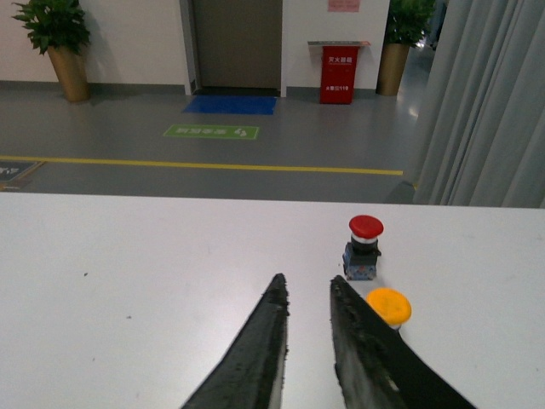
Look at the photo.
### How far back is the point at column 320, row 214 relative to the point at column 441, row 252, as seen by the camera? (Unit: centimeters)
7.2

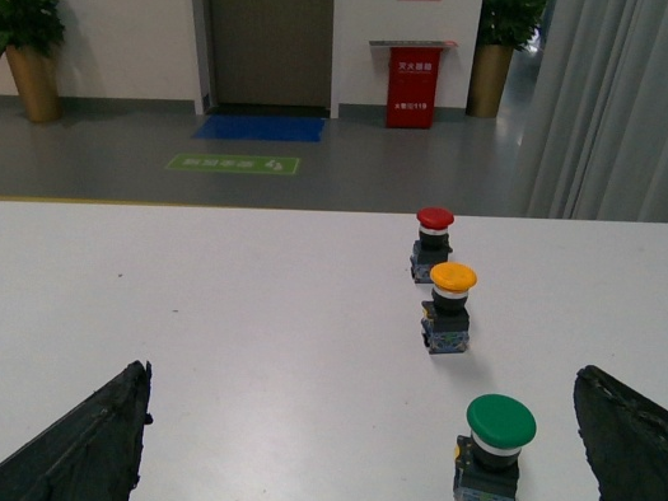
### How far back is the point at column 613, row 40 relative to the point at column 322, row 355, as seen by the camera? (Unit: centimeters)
82.6

